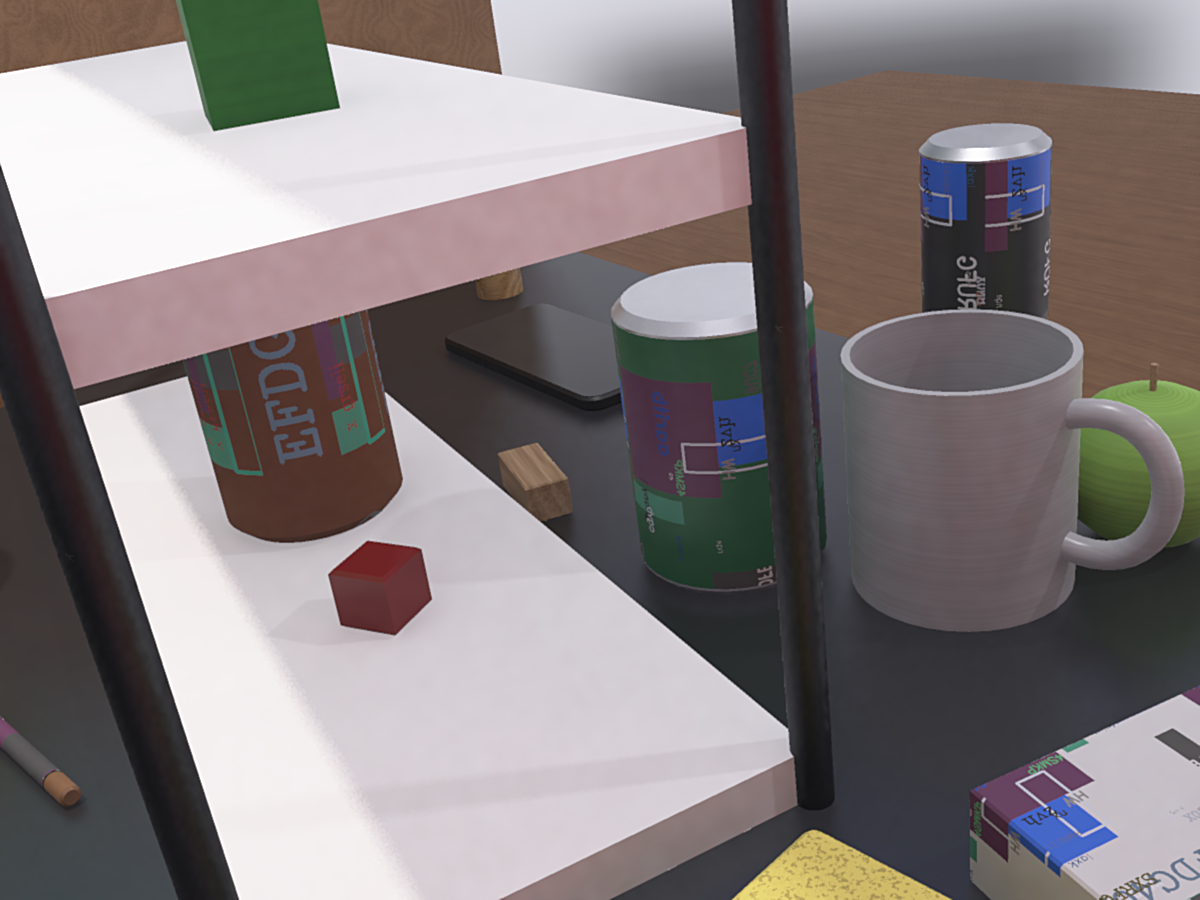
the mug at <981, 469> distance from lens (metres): 0.412
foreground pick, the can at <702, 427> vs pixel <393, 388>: can at <702, 427>
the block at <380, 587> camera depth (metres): 0.441
